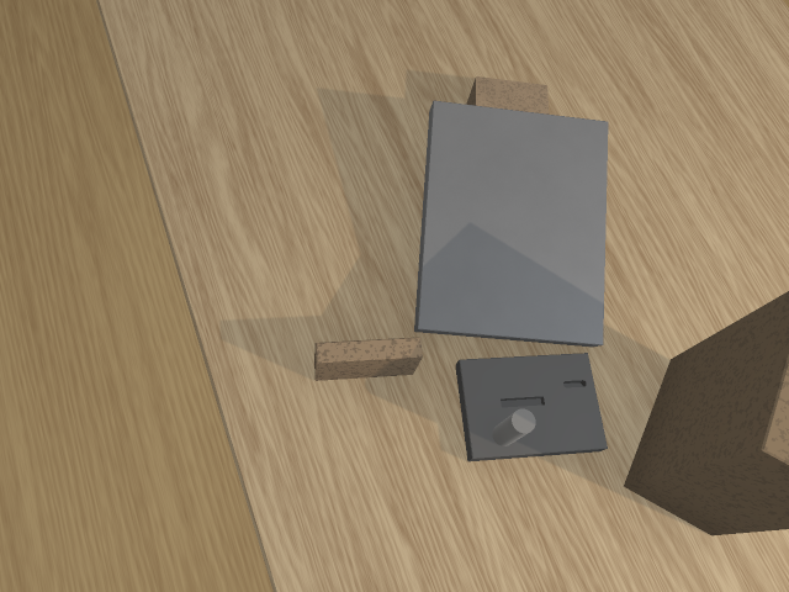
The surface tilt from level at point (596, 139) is 14 deg.
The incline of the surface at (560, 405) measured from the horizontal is 0 deg.
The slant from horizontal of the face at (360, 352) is 1 deg.
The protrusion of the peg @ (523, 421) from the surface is 40 millimeters.
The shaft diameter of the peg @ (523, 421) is 13 millimeters.
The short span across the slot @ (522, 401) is 5 millimeters.
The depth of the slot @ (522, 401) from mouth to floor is 5 millimeters.
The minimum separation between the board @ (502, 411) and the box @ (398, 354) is 28 millimeters.
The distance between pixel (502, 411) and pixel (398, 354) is 76 millimeters.
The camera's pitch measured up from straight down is 24 deg.
